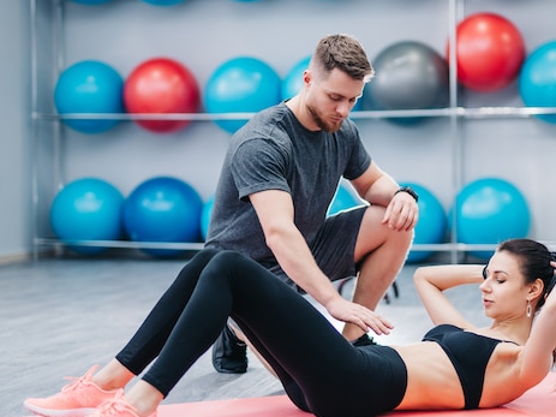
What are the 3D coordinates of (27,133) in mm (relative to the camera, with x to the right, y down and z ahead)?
(-1822, -542, 7172)

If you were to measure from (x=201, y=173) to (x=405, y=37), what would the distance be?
1791 mm

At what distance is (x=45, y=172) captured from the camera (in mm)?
7416

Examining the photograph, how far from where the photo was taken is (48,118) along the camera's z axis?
7.20 meters

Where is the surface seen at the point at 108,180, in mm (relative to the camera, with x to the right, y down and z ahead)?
(-1277, -209, 7433)

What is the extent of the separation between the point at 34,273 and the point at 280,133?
12.8 ft

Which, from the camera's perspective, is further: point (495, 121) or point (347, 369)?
point (495, 121)

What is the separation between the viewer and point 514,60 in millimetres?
6199

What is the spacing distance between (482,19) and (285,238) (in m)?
4.14

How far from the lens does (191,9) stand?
7.23m

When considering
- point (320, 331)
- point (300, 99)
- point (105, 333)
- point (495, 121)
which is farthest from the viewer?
point (495, 121)

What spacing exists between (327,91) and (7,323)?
2.13 metres

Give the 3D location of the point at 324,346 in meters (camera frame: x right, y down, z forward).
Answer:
(0.10, 0.29, 2.07)

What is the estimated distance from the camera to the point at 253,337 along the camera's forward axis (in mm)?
2187

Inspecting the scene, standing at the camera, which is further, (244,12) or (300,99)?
(244,12)

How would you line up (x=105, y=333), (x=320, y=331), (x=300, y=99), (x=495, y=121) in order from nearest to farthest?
(x=320, y=331) → (x=300, y=99) → (x=105, y=333) → (x=495, y=121)

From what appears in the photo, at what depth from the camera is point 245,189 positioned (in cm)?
256

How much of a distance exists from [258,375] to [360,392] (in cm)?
89

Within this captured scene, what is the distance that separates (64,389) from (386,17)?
4.99 metres

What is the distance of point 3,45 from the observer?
6849 millimetres

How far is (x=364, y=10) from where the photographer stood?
686cm

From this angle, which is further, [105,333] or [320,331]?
[105,333]

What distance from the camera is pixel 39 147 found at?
7.31 metres
